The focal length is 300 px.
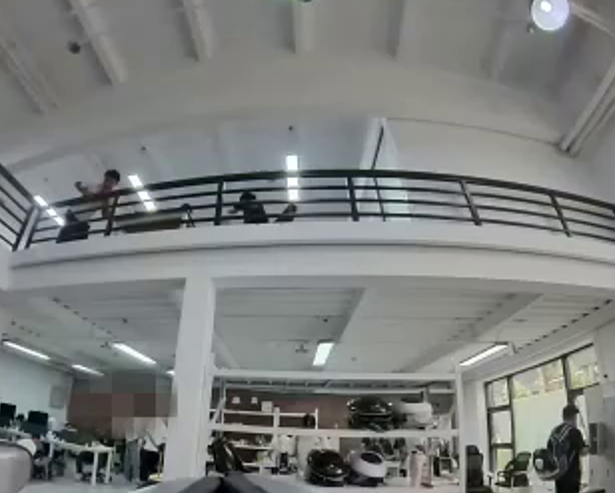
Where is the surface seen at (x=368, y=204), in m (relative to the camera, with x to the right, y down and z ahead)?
(0.565, -0.393, 2.948)

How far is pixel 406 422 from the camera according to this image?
6.271ft

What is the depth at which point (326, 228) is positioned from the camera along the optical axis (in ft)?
8.045

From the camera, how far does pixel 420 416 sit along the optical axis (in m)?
1.898

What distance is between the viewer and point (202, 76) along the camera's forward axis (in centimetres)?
353.7

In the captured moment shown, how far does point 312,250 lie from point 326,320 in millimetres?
1362

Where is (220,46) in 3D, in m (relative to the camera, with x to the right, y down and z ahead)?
(-0.960, -2.635, 3.670)

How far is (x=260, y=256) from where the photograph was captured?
2366mm

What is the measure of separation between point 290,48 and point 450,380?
4010 mm

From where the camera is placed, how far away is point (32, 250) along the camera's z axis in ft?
7.376

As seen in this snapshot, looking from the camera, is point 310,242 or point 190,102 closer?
point 310,242

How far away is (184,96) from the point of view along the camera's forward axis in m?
3.445

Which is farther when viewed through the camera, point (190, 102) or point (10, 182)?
point (190, 102)

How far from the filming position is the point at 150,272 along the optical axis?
2.251 meters

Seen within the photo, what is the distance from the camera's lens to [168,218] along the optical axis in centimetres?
265.4

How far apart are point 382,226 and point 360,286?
0.501m

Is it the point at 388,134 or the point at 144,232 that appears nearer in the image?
the point at 144,232

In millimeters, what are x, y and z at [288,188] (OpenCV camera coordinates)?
(-169, -552, 2961)

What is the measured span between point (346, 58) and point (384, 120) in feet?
3.061

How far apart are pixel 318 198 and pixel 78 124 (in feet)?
10.462

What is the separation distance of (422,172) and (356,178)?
671 millimetres
